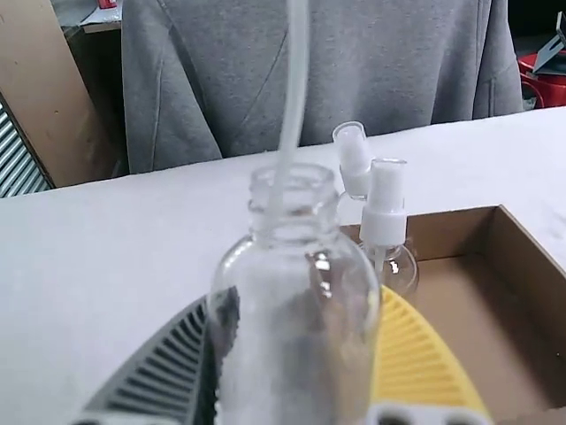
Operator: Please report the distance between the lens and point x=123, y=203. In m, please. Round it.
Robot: Roughly 0.46 meters.
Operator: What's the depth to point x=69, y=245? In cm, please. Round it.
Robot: The depth is 41 centimeters.
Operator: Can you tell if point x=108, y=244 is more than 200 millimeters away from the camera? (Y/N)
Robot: Y
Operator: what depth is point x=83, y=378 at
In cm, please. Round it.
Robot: 29 centimeters.
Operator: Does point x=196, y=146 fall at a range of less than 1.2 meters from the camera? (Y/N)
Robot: Y
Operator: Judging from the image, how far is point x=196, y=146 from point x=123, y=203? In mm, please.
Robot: It's about 133 millimeters.
